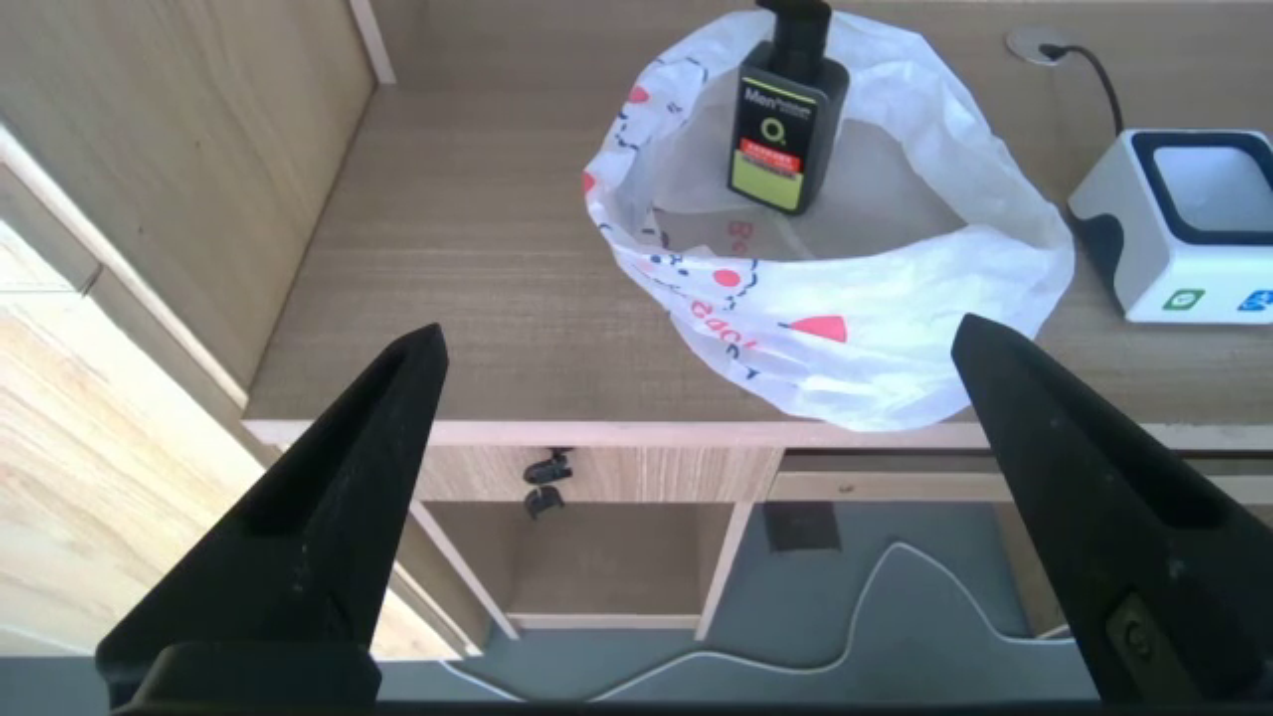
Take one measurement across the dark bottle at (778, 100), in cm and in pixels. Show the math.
Actual span ≈ 6.3 cm
Endpoints: (738, 90), (839, 116)
Span in the image = sqrt((839 - 738)^2 + (116 - 90)^2) = 104 px
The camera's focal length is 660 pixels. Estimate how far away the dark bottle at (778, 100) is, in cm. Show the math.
Distance = focal length * actual span / span in the image = 660 * 6.3 / 104 = 40.0 cm
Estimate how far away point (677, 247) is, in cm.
44.6
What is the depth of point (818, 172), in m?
0.439
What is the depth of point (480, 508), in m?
0.732
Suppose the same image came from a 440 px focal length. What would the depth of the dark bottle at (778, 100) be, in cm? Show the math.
Distance = focal length * actual span / span in the image = 440 * 6.3 / 104 = 26.7 cm
